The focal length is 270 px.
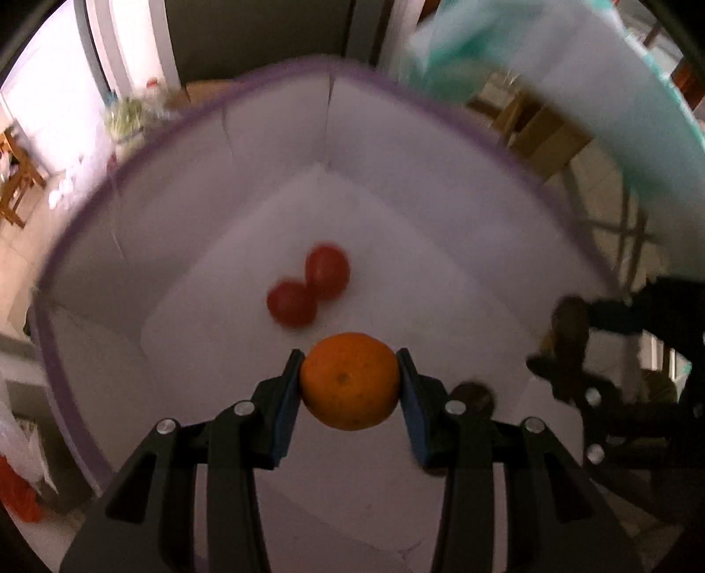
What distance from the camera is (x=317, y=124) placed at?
0.195 metres

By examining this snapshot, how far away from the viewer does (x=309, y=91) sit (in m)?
0.159

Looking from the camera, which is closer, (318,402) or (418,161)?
(318,402)

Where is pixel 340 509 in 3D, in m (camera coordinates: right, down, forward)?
(-0.009, 0.164, 0.156)

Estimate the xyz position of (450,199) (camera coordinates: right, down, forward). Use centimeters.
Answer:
(7.5, -6.9, 18.8)

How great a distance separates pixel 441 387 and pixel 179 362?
0.186m

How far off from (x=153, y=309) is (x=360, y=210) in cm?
19.8

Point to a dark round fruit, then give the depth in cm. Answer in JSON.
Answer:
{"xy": [474, 392], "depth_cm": 18.1}

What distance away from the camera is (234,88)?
0.121m

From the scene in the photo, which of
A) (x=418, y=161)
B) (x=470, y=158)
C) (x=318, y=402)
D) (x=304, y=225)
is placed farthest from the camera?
(x=304, y=225)

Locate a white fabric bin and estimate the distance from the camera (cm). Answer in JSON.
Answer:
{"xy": [423, 146], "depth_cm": 16.6}

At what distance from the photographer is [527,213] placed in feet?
0.492

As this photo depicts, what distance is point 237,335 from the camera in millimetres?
188

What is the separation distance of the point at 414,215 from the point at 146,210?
20.7 centimetres

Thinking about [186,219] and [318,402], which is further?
[186,219]

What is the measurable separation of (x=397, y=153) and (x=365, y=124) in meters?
0.034

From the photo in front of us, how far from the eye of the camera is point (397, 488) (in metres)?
0.167

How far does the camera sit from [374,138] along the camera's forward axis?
0.613 ft

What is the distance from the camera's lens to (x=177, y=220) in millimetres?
155
